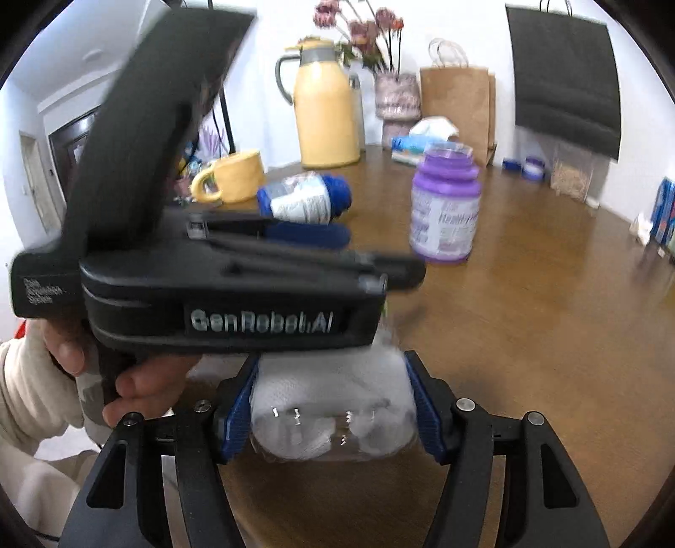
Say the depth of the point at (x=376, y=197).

35.7 cm

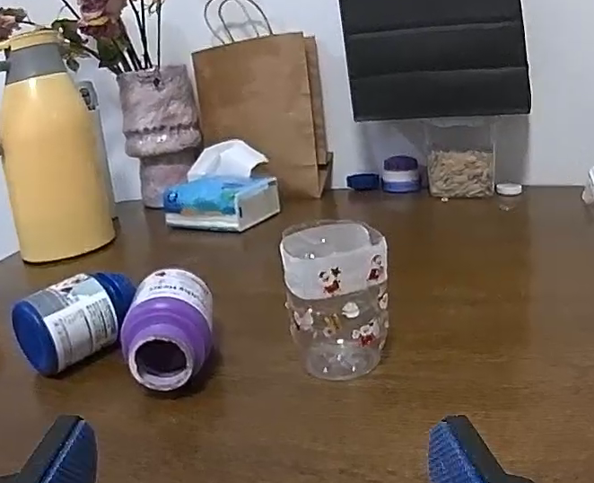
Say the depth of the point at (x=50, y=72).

65.5 cm

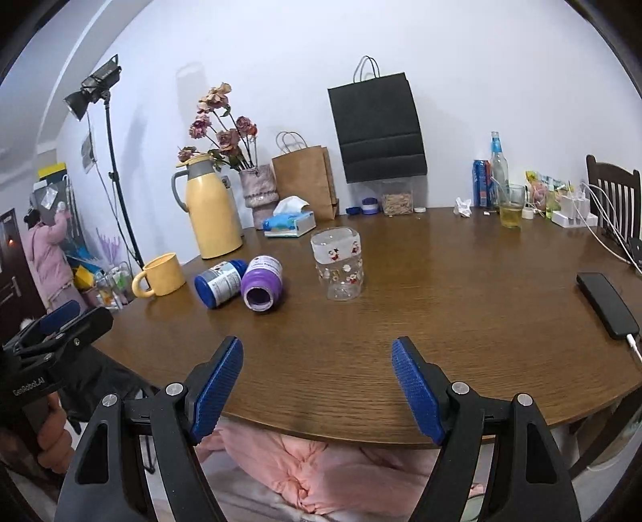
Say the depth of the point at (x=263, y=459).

26.6 cm

